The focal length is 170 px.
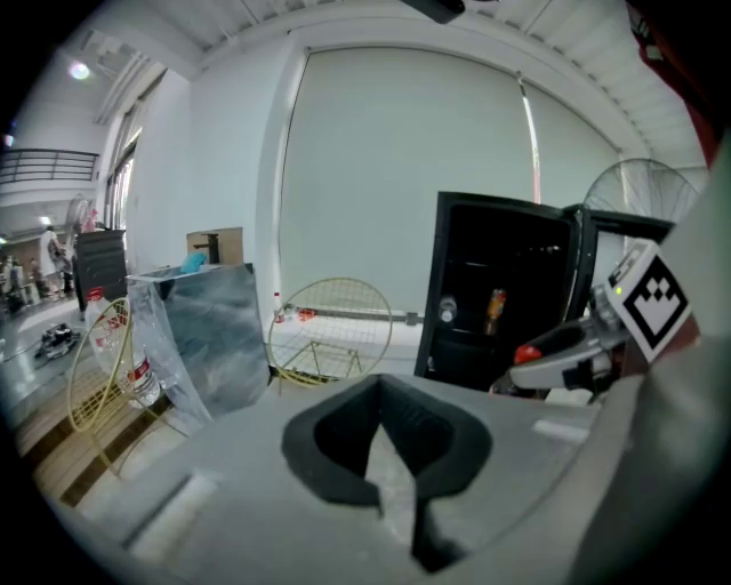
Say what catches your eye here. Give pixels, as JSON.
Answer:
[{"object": "plastic-wrapped panel", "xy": [201, 333]}]

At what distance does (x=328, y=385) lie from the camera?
87 mm

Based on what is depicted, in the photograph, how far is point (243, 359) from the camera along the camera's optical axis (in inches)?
29.91

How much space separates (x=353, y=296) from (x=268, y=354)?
2.252ft

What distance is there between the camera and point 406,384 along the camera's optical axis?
0.09m

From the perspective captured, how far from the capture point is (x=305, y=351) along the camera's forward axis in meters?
0.97

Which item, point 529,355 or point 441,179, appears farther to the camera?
point 441,179

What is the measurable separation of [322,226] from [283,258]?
0.34m

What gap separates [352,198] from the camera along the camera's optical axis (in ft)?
3.15

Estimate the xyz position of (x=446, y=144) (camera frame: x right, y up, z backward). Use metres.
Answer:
(0.447, 0.890, -0.835)

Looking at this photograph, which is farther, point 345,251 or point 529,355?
point 345,251

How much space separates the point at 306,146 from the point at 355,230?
2.139 ft

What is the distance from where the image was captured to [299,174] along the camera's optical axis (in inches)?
36.67

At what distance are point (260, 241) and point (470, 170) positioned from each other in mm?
1325

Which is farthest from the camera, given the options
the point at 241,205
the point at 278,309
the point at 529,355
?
the point at 278,309

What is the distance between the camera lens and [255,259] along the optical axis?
85.1 centimetres

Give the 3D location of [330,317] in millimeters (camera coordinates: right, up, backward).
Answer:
(-299, -198, -1194)

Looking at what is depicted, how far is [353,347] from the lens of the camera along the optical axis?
3.077 ft
